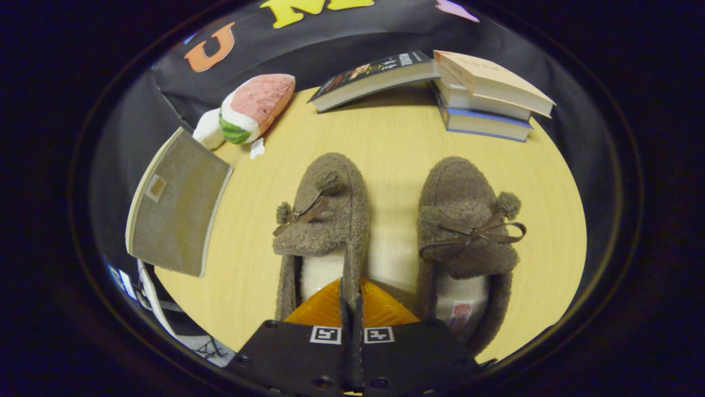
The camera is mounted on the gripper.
The wooden table seen at x=385, y=138 is it farther from camera than pixel x=394, y=233? Answer in JSON.
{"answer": true}
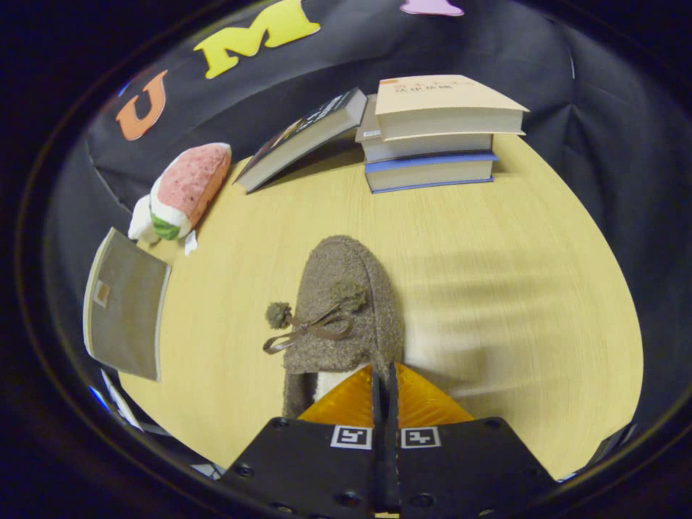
Pixel x=498, y=155 is it farther from camera than pixel x=568, y=300? Answer in JSON.
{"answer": true}
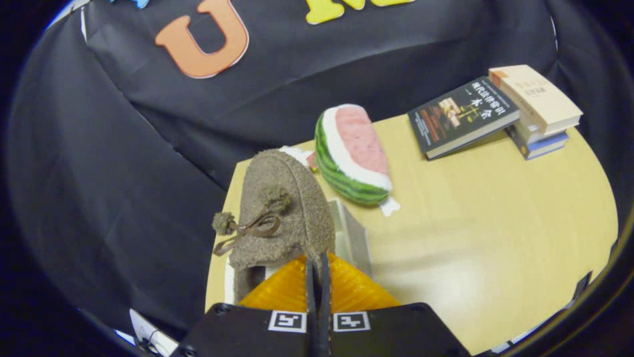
The table seen at x=494, y=236 is it farther from camera than pixel x=443, y=98? Answer in JSON.
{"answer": false}
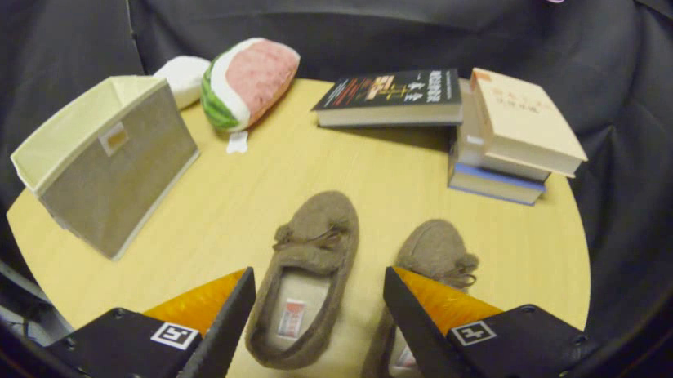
The beige fabric storage box seen at x=113, y=162 is it farther from camera than the dark book seen at x=393, y=98? Answer in JSON.
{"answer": false}
